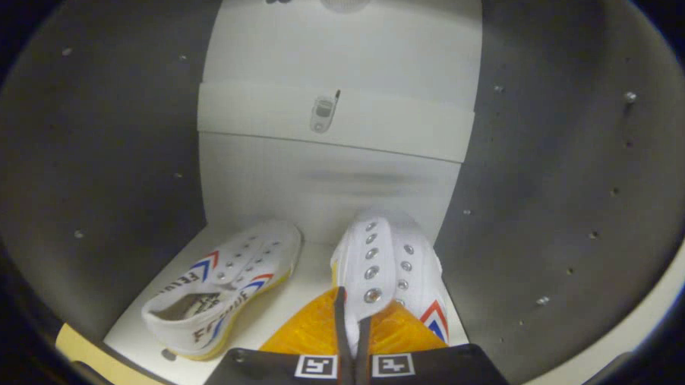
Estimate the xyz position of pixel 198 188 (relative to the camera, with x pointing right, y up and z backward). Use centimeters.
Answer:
(-20.3, 0.5, -30.9)

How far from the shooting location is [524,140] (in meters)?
0.161

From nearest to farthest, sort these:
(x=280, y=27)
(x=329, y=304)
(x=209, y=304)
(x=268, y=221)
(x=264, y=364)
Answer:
1. (x=264, y=364)
2. (x=329, y=304)
3. (x=209, y=304)
4. (x=280, y=27)
5. (x=268, y=221)

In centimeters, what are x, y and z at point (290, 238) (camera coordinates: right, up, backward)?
(-6.4, -6.5, -29.5)

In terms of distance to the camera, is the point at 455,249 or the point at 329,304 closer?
the point at 329,304

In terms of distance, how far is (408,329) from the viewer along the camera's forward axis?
3.60 inches

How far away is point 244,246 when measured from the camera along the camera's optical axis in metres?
0.260

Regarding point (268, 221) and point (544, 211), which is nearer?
point (544, 211)

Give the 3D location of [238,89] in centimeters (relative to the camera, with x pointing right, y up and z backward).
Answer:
(-12.8, 14.1, -25.9)

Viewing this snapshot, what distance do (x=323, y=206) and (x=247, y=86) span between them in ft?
0.646

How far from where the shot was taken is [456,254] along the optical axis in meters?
0.262

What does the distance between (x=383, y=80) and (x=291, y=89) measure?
105 millimetres

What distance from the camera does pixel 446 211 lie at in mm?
307

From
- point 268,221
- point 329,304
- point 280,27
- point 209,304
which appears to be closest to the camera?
point 329,304

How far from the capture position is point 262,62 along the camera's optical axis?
246 millimetres

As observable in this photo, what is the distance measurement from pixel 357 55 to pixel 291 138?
0.441ft

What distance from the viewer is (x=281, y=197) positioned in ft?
1.038

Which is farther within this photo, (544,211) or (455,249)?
(455,249)

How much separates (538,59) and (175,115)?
0.366 m

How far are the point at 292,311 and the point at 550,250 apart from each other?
0.229 meters

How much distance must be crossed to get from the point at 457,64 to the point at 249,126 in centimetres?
26.4

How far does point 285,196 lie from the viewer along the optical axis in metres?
0.315

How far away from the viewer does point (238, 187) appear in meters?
0.315
